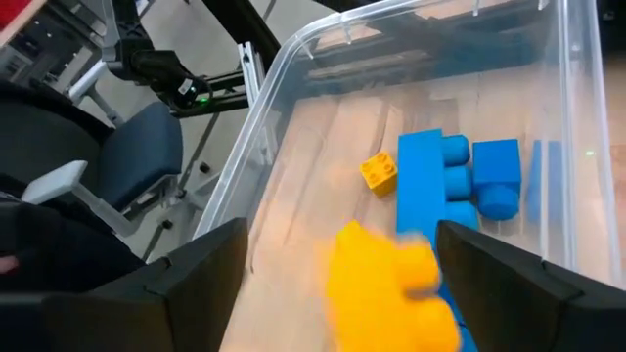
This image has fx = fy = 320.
**Along the viewing direction, how far away is the spot at (551, 284)? Report lengths in centimetres. Just the number.**
6.3

**Along the viewing direction, how far away is the spot at (472, 307)? Report lengths in centimetres. Just the number.**
8.6

**Along the viewing direction, how far away is the spot at (91, 86)? Report lengths in centimetres. Just the number.**
134.1

**Along the viewing direction, how far away is the spot at (271, 146)? Report lengths in centimetres. Just the number.**
41.8

**Along the viewing direction, how far away is the spot at (154, 219)? Report lengths in centimetres. Just the number.**
186.6

**Along the viewing direction, how far away is the spot at (120, 230)? Report lengths in centimetres. Just the number.**
116.3

**Is the spot at (346, 165) out past 20 cm from the camera?**
yes

